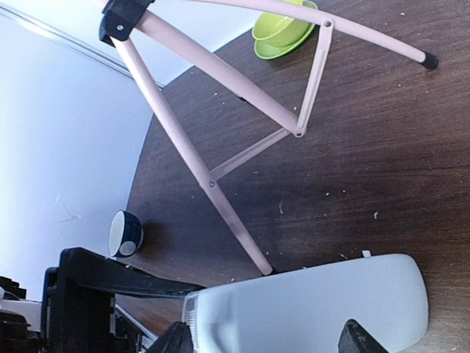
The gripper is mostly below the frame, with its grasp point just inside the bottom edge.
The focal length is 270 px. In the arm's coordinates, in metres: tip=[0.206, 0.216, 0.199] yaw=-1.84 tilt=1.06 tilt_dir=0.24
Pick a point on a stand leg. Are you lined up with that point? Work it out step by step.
Stand leg: at (126, 50)
Where the gripper would land, going straight down: (395, 310)
Gap right in the image ~ -0.076 m
Gap up in the image ~ 0.182 m
Image right, in the arm's axes = (cos(yaw), sin(yaw)) = (cos(-1.84), sin(-1.84)) = (-0.266, -0.964)
Image up, in the arm's axes = (-sin(yaw), cos(yaw)) = (0.964, -0.266)
Move = gap right * image right + gap up * image up = -0.076 * (-0.266, -0.964) + 0.182 * (0.964, -0.266) = (0.196, 0.025) m
Target = tip + move = (0.206, 0.216) + (0.196, 0.025) = (0.402, 0.241) m
Distance to move = sqrt(0.196**2 + 0.025**2) = 0.198 m
Lined up (within 0.02 m)? 0.198 >= 0.02, so no
